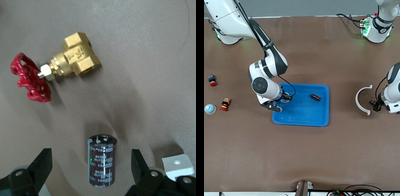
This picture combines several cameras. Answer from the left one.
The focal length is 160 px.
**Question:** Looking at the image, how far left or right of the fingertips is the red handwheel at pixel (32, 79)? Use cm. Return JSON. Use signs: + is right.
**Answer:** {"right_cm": -5.3}

